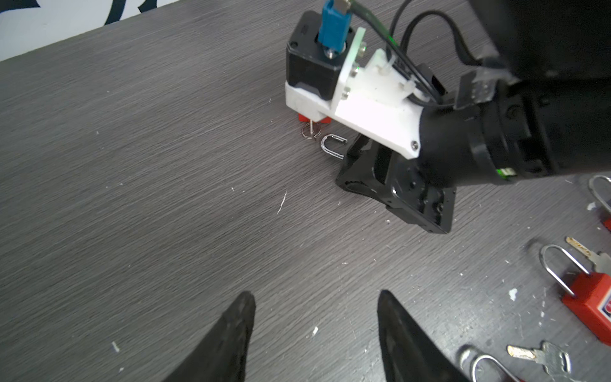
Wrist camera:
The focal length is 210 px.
If the hand keeps moving straight where it points, how far until the fingertips are level with the key @ (550, 356)? 4.2 centimetres
Calculate the tool-frame translation, excluding approach, that aligns the gripper with the key @ (550, 356). 21.4 centimetres right / 13.0 centimetres down
